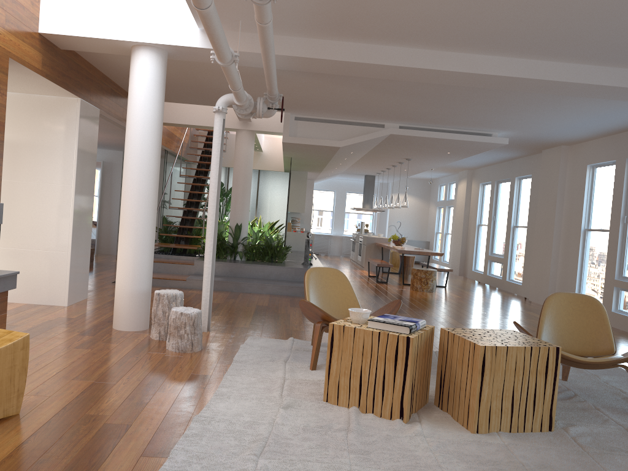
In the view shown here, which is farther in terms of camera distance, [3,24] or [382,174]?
[382,174]

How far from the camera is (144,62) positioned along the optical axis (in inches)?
195

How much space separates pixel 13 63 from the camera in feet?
15.0

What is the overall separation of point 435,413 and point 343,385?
0.61 m

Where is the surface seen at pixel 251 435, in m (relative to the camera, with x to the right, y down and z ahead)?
(-0.33, 1.06, 2.87)

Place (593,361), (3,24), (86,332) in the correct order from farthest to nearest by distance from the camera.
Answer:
(86,332) > (3,24) > (593,361)

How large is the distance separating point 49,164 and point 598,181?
7625 mm

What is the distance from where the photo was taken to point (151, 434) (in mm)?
2794

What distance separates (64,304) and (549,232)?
7.54 m

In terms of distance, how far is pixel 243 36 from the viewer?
16.1ft

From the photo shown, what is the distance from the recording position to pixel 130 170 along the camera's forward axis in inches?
196

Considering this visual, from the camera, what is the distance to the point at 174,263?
28.1ft

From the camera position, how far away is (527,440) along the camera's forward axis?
10.2ft

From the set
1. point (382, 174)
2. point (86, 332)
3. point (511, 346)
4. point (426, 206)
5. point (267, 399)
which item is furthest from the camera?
point (426, 206)

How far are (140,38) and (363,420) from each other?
3781 millimetres

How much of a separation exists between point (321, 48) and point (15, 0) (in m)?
2.55

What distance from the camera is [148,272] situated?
5106 mm

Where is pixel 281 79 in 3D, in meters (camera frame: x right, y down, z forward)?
(-0.37, -1.76, 6.13)

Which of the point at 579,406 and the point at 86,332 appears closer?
the point at 579,406

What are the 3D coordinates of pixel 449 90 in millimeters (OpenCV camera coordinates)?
(1502, -1611, 6041)

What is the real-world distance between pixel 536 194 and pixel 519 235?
1102mm

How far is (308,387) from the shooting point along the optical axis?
3.77 metres

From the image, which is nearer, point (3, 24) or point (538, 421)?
point (538, 421)
